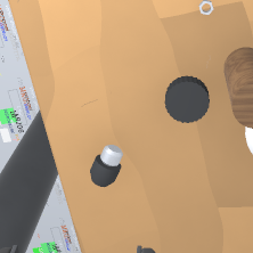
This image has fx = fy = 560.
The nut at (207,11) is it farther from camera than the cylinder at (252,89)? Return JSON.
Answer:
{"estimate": true}
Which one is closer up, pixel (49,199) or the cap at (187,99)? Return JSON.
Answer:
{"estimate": "cap at (187,99)"}
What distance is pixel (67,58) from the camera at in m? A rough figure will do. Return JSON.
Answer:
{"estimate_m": 0.45}
